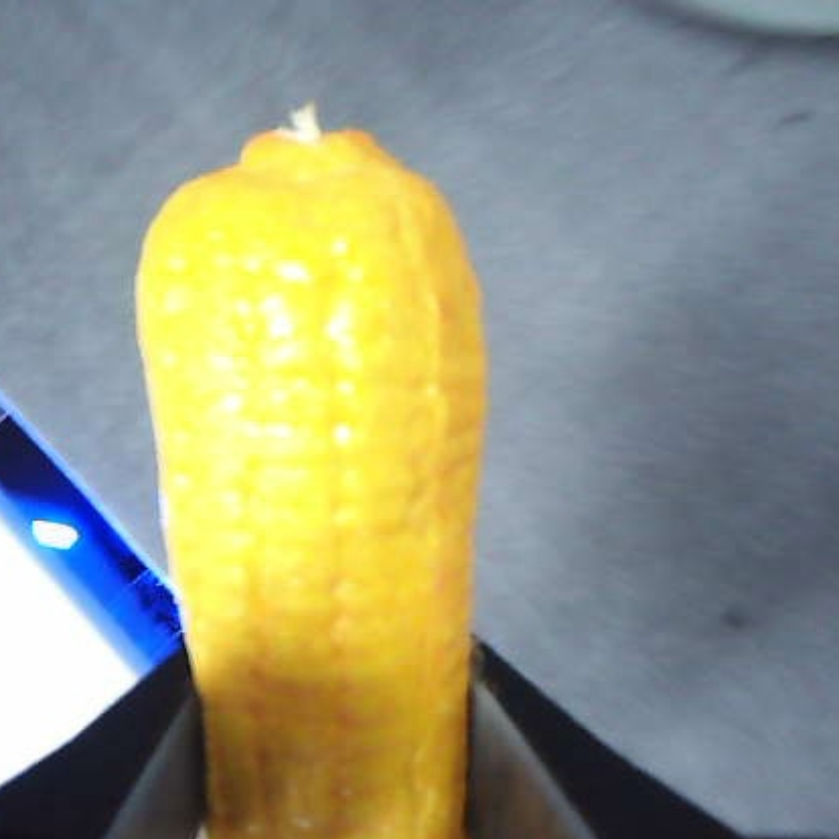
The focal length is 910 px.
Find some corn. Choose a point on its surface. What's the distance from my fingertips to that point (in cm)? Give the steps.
Where the fingertips would meet: pixel (345, 659), depth ≈ 13.4 cm
Corn: pixel (313, 548), depth ≈ 9.7 cm
Forward = object depth − fingertip depth = 9.7 − 13.4 = -3.7 cm
Right of the fingertips ≈ -0.3 cm
Down from the fingertips ≈ -1.9 cm
Distance = √(forward² + right² + down²) = √((-3.7)² + (-0.3)² + (-1.9)²) = 4.2 cm
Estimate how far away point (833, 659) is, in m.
0.299
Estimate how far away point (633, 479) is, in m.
0.305
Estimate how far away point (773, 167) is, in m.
0.303
